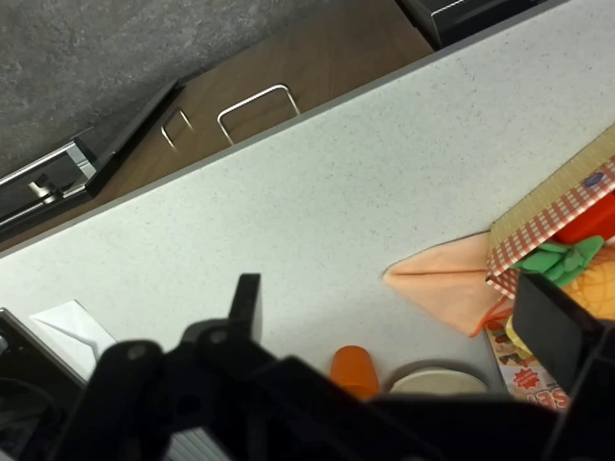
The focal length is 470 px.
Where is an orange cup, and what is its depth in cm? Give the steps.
Location: (353, 368)
Edge pixels: (333, 354), (379, 387)
Size in pixels = √((379 − 333)² + (387 − 354)²) = 57 px
Real size ≈ 8.5 cm
Distance from the camera = focal length × real size ÷ size in pixels = 470 × 8.5 ÷ 57 = 70.1 cm
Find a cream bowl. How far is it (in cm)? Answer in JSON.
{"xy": [439, 383], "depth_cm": 71.4}
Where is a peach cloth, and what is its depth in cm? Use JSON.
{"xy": [445, 274], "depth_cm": 60.7}
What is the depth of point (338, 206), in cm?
56.7
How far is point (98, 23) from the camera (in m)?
1.314
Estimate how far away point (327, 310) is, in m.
0.670
